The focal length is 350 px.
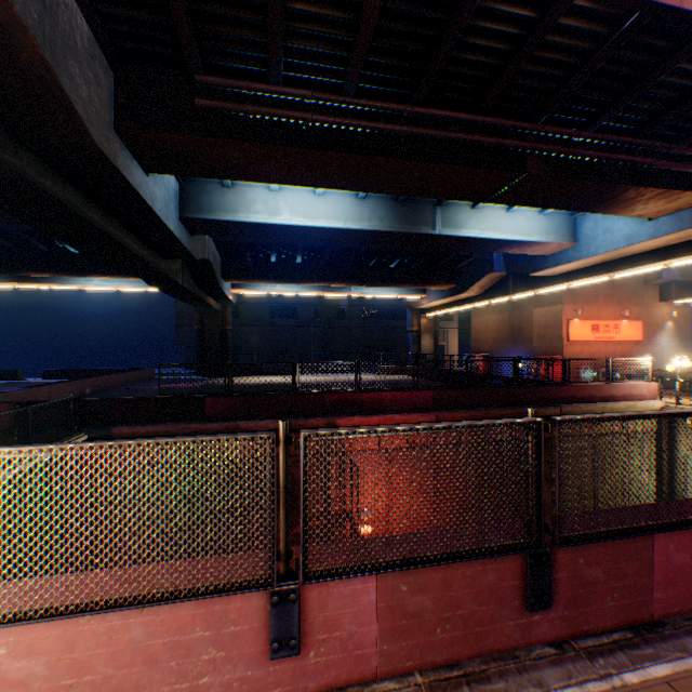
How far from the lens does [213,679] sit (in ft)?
8.97

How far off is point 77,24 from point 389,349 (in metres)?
46.8

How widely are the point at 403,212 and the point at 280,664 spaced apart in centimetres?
1491

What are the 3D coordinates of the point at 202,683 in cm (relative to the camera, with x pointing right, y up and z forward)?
(-112, -265, 272)

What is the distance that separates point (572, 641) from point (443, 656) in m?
1.34

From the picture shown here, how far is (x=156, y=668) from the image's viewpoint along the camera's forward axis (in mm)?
2648

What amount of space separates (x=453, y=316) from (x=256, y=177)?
146 feet

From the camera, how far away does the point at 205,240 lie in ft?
59.6

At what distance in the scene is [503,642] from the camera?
327 centimetres

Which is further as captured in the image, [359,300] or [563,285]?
[359,300]

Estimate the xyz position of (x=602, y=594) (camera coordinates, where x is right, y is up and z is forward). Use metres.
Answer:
(2.60, -2.51, 3.50)

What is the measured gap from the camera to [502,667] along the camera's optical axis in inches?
122

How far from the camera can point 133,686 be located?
8.59ft

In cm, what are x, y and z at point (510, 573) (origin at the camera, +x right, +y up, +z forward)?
(157, -216, 329)

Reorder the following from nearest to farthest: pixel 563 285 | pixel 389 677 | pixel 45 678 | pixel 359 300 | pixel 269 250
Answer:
pixel 45 678 → pixel 389 677 → pixel 563 285 → pixel 269 250 → pixel 359 300

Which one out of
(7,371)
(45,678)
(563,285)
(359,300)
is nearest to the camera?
(45,678)

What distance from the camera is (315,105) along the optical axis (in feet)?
28.2

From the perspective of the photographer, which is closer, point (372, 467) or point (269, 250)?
point (372, 467)

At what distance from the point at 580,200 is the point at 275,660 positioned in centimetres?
1433

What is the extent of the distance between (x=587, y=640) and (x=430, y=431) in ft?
8.98

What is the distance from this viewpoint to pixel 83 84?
6.42 meters

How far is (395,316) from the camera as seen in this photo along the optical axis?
49.4 meters

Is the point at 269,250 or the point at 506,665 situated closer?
the point at 506,665
